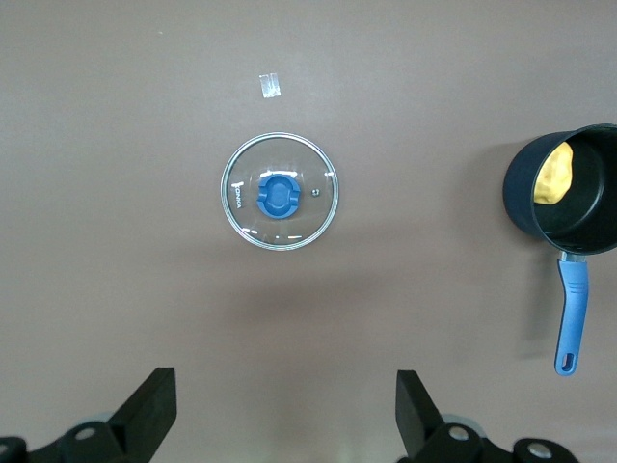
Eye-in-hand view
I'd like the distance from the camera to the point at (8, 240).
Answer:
55.1 cm
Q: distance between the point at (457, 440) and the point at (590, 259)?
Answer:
62.7 cm
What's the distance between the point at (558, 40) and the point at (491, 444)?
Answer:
60.2 cm
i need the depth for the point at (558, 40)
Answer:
51.6 cm
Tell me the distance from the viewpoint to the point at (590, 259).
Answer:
58.4 cm
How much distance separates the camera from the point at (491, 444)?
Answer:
10.7 cm
